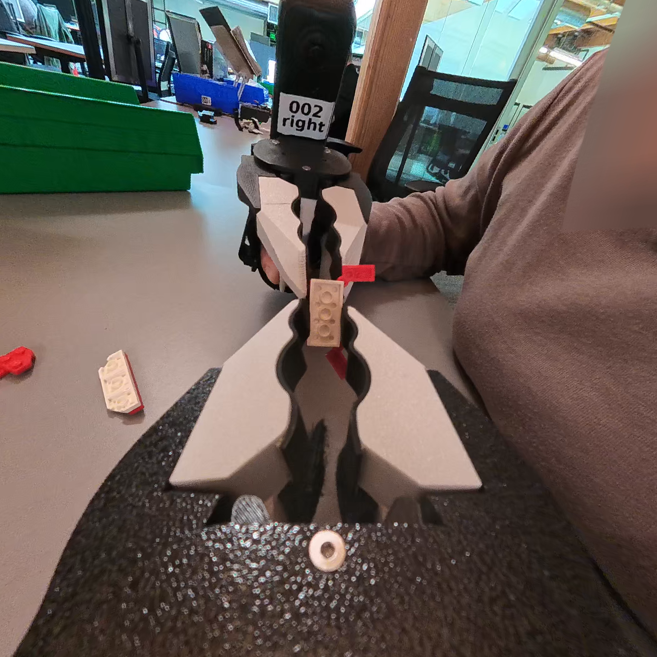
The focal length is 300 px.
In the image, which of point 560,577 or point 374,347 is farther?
point 374,347

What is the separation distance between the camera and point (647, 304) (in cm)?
17.1

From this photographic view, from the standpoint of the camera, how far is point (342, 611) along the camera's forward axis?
4.2 cm

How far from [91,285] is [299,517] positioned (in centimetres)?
25.2

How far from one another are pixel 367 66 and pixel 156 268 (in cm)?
155.7

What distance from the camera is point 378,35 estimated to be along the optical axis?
1.297 m

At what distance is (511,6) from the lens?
10.053 ft

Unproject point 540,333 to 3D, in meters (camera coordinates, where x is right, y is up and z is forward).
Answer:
(0.148, -0.004, 0.214)

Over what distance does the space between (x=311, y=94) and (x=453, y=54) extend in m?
4.409

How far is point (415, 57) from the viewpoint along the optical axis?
1.691m

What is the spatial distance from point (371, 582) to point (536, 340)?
0.725 ft

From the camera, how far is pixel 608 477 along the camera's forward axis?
0.156m

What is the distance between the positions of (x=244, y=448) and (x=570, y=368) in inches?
8.18

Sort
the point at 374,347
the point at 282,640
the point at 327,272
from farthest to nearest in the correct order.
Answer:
1. the point at 327,272
2. the point at 374,347
3. the point at 282,640

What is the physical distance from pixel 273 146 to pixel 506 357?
0.233m

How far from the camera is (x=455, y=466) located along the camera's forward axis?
6.6 cm

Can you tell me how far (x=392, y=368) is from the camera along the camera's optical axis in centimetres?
9.5

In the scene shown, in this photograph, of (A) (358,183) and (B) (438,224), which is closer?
(A) (358,183)

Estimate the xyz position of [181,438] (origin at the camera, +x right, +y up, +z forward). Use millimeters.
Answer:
(-35, -27, 71)

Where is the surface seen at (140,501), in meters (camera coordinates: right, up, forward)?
(-0.037, -0.034, 0.058)

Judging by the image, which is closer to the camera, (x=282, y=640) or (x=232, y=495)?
(x=282, y=640)

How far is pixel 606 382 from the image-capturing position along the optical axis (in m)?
0.173

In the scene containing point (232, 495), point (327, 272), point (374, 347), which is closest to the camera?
point (232, 495)
